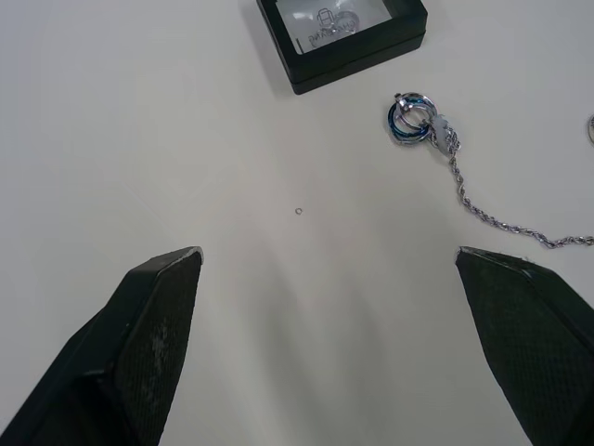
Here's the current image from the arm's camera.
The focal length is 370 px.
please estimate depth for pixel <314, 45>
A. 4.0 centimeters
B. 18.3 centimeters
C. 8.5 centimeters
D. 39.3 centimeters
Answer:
B
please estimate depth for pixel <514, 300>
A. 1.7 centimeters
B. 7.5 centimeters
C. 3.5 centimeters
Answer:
B
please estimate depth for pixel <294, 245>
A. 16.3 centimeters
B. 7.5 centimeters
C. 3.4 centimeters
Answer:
A
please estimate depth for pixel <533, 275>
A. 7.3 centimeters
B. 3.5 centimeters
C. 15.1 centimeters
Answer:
A
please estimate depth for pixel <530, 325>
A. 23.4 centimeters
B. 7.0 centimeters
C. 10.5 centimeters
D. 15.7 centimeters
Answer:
B
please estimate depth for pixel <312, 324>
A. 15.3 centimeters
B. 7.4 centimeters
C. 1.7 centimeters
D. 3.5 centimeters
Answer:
A
